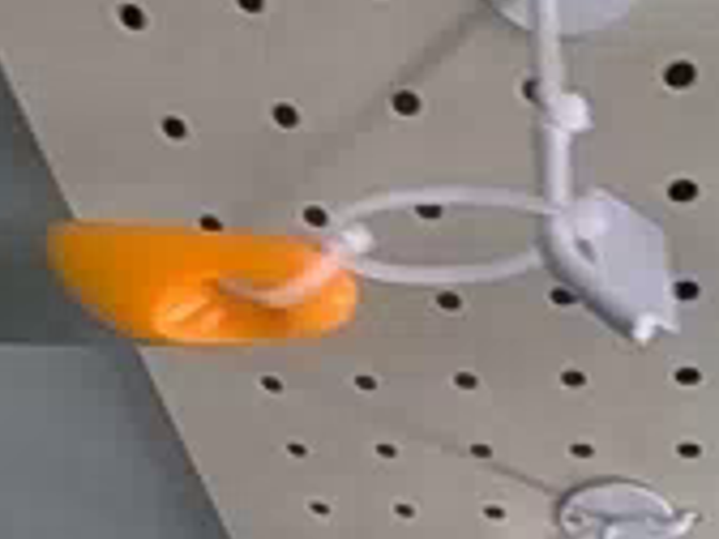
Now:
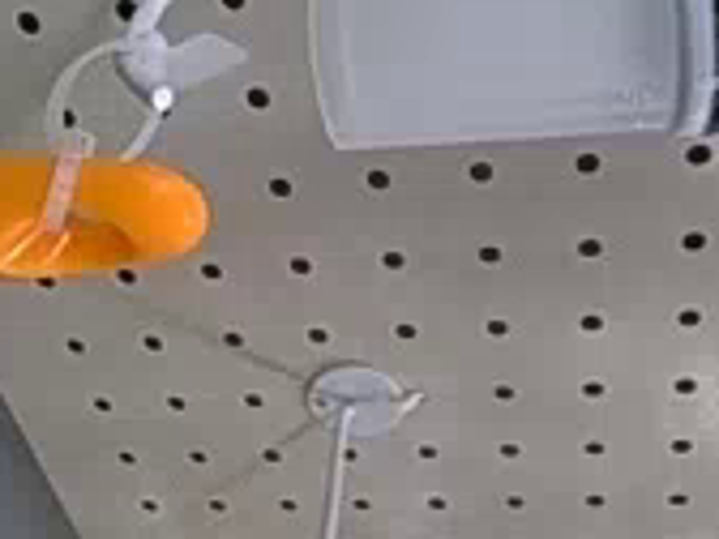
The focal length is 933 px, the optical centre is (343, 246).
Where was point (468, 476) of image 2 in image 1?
out of view
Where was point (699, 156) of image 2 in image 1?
out of view
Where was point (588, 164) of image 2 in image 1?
out of view
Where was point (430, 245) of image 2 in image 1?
out of view
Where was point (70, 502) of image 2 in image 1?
out of view
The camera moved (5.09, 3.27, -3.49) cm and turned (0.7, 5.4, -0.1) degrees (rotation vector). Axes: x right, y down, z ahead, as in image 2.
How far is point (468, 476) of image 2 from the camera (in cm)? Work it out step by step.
Same point in image 1: out of view, so can't triangulate
Depth ≈ 33.7 cm
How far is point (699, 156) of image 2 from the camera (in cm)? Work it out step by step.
Same point in image 1: out of view, so can't triangulate
Depth ≈ 24.9 cm
